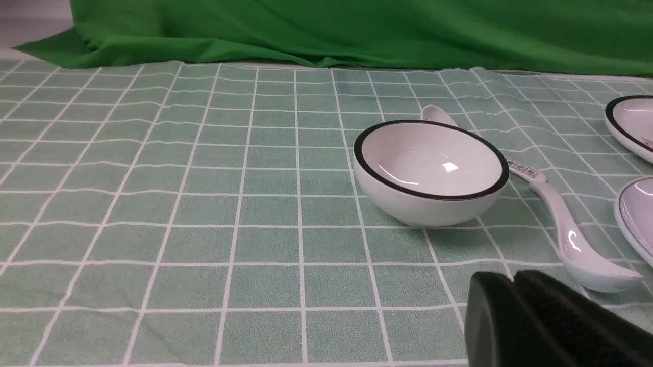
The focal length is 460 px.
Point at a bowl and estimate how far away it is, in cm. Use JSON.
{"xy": [429, 168], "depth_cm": 39.0}
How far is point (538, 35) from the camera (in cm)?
63.8
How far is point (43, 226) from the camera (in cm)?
33.9
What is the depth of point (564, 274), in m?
0.33
